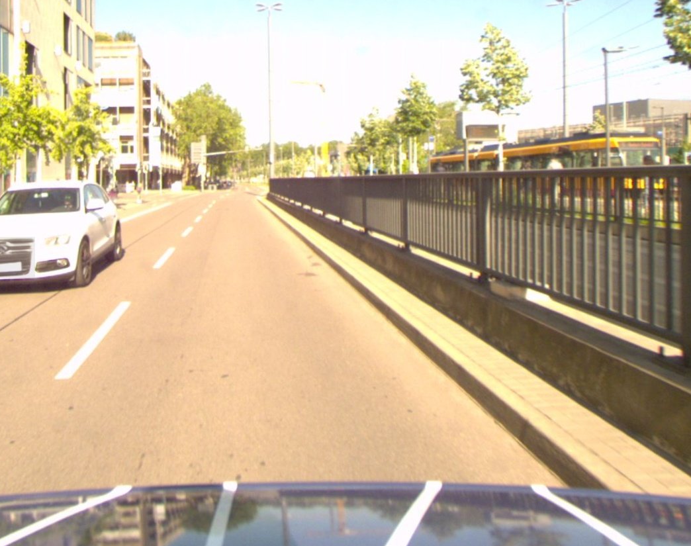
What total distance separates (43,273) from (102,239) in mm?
2248

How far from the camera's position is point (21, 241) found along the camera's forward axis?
7769mm

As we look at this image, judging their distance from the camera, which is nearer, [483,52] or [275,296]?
[275,296]

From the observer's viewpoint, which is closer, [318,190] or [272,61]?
[318,190]

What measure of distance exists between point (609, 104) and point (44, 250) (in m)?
16.0

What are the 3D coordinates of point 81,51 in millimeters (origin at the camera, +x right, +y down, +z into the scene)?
(-18869, -15610, 38606)

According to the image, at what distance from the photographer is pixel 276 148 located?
1792 inches

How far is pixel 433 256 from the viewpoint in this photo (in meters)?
6.99

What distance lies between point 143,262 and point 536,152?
29.8 m

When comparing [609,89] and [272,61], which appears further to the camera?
[272,61]

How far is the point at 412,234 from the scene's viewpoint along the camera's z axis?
782cm

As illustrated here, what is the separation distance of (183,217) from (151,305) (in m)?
18.0

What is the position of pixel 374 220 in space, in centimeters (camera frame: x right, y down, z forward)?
(38, -86, 975)

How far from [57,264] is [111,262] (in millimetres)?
3273

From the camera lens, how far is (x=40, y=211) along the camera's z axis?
10.0 metres

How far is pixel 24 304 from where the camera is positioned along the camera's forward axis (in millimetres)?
8048

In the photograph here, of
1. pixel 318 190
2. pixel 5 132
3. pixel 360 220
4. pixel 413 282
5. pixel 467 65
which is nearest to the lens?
pixel 413 282

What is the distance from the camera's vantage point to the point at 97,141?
28.5 m

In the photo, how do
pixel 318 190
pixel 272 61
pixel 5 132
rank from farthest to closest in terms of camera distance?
pixel 272 61, pixel 5 132, pixel 318 190

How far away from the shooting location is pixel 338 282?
933cm

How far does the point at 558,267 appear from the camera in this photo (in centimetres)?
447

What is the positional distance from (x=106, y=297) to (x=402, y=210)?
14.4 feet

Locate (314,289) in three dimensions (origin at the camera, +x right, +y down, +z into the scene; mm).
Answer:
(-524, 220, 9031)
